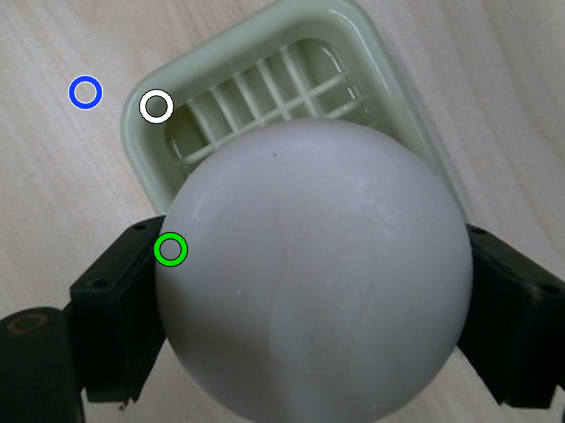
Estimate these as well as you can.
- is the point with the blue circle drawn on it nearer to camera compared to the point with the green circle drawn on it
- no
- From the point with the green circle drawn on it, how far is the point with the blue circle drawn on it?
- 10.7 cm
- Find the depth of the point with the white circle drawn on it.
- 11.7 cm
